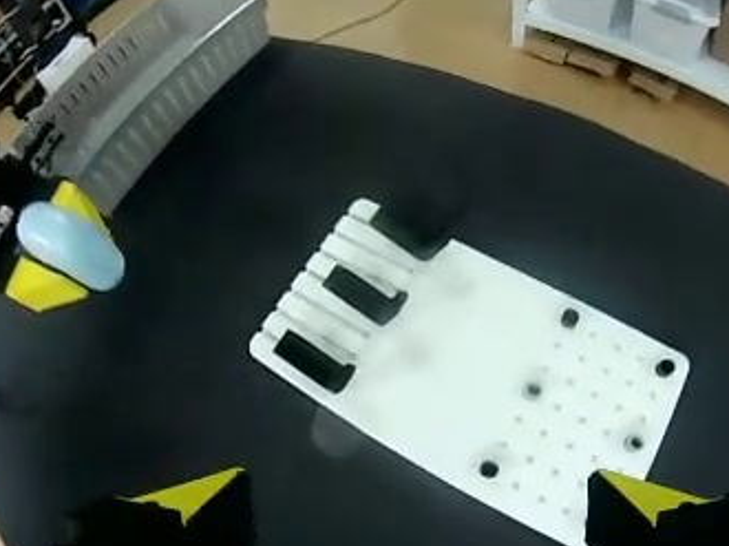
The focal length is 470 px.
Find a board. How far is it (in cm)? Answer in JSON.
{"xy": [489, 385], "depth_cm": 31.5}
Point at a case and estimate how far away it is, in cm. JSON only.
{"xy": [69, 248], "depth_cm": 14.2}
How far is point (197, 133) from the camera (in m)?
0.449
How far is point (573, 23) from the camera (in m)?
1.376
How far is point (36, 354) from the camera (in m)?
0.355
